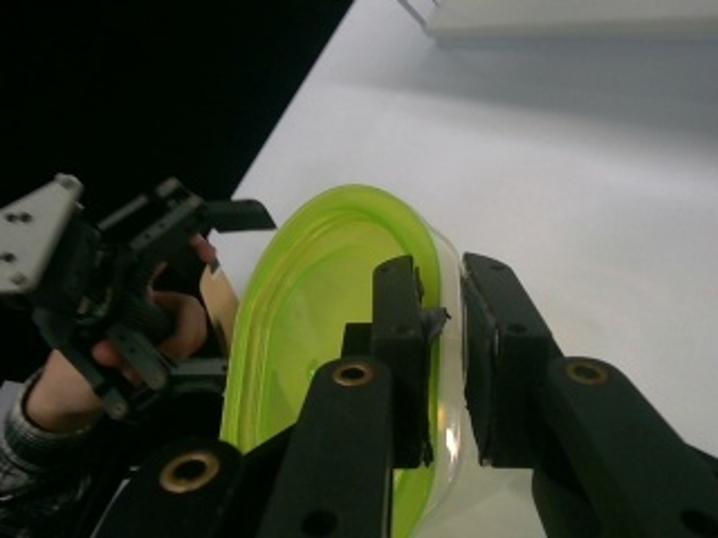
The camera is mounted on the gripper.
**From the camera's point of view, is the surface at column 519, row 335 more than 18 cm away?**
No

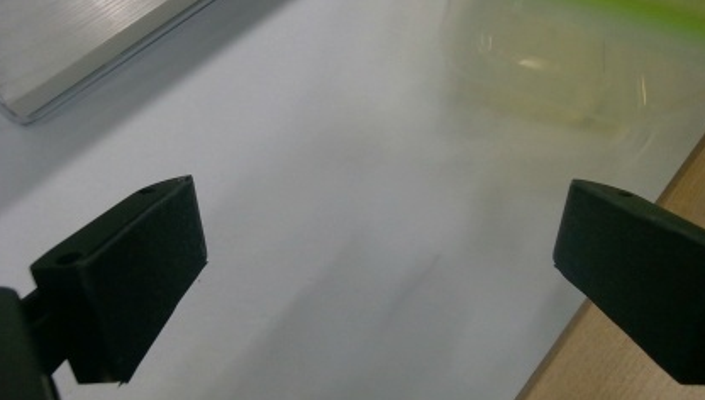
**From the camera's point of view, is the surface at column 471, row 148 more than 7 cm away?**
Yes

